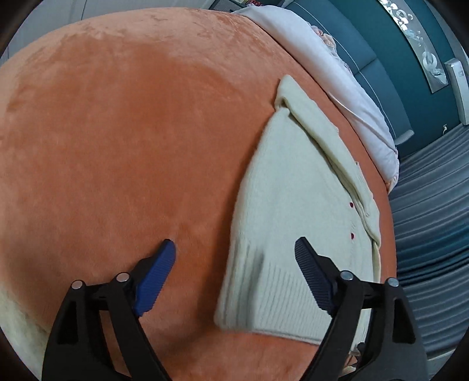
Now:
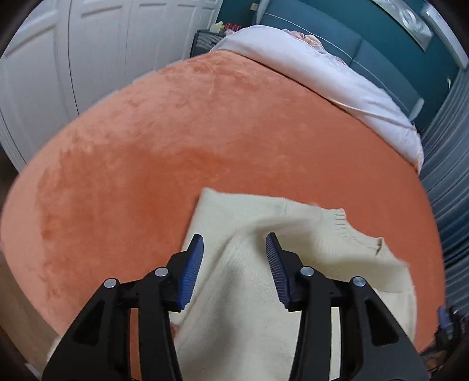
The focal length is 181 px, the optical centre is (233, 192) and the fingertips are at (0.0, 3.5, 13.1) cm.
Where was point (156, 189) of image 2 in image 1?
[164, 84]
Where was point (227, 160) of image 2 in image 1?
[240, 91]
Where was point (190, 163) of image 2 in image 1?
[205, 78]
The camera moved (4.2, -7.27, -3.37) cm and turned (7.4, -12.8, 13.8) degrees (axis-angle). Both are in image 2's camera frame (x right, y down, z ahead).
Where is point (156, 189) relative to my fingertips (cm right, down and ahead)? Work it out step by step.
Match in image 1: (164, 84)
Lens distortion: too large to triangulate
Depth ~ 22.0 cm
Right of the camera ~ -10.0 cm
Down from the camera ~ -0.4 cm
From the fingertips = (right, down, depth) - fingertips = (-10.0, -0.4, 22.0) - (0.0, 3.5, 13.1) = (-10.0, -3.9, 8.9) cm
Between the fingers? no
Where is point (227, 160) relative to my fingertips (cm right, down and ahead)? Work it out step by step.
Match in image 1: (240, 91)
Lens distortion: too large to triangulate
Depth ~ 28.8 cm
Right of the camera = (x - centre x) * depth / focal length = (227 - 233) * 28.8 / 181 = -1.0 cm
Down from the camera = (y - centre y) * depth / focal length = (160 - 192) * 28.8 / 181 = -5.1 cm
From the fingertips = (right, down, depth) - fingertips = (-1.0, -5.1, 28.8) - (0.0, 3.5, 13.1) = (-1.0, -8.6, 15.7) cm
Between the fingers? no
